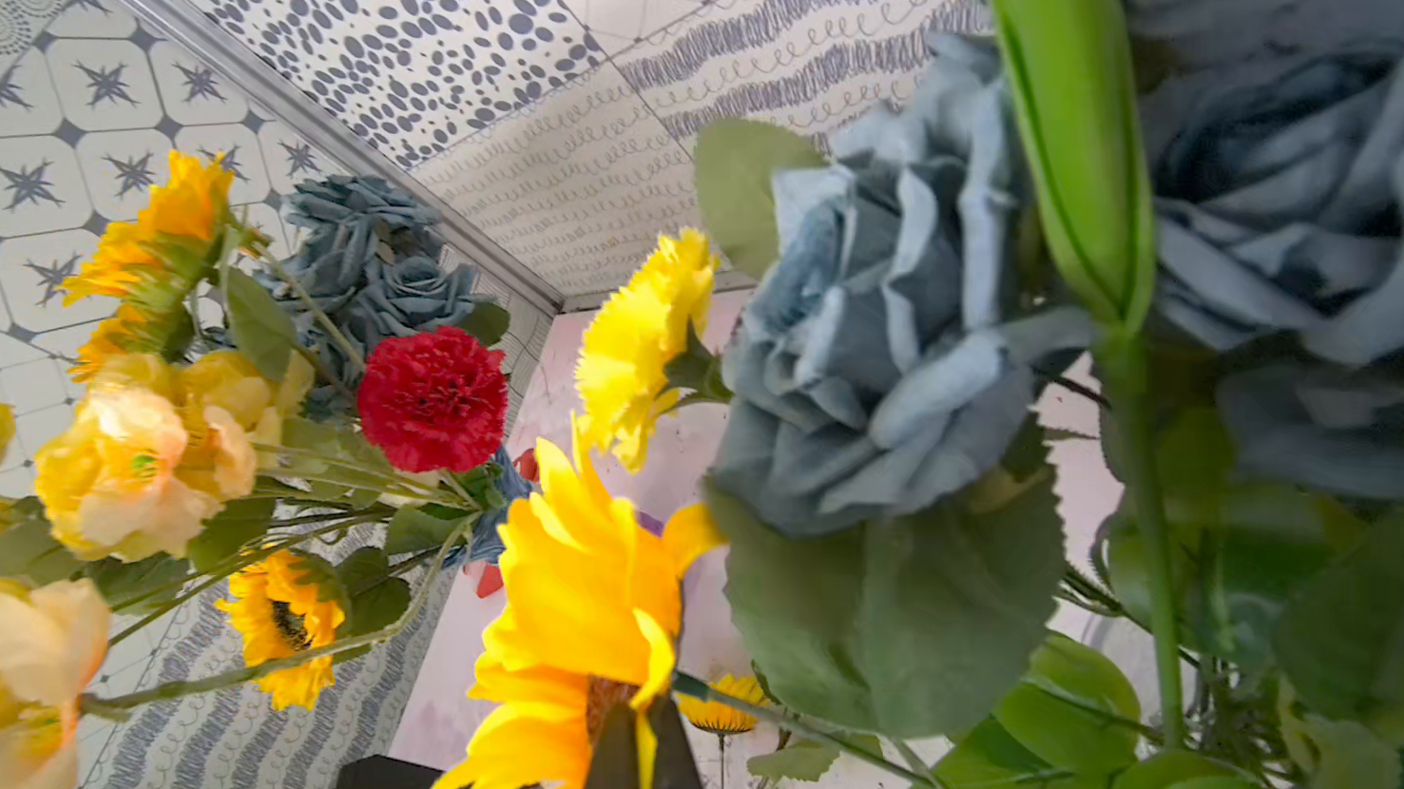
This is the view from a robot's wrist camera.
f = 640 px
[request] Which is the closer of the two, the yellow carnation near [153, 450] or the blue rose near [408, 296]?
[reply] the yellow carnation
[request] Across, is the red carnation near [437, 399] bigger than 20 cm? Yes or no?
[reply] no
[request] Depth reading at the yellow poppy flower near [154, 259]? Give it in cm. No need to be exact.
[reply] 29 cm
